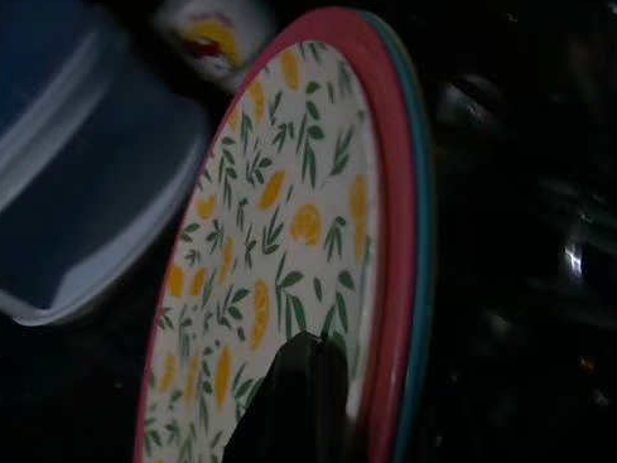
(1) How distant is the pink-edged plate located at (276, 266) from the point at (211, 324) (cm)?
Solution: approximately 5.4 cm
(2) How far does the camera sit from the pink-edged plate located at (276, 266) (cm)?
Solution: approximately 16.4 cm
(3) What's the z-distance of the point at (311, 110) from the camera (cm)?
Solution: approximately 15.9 cm
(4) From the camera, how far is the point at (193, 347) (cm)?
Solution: approximately 20.9 cm
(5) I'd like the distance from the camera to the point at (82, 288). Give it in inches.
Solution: approximately 15.4 in
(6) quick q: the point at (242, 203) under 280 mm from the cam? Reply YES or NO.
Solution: YES
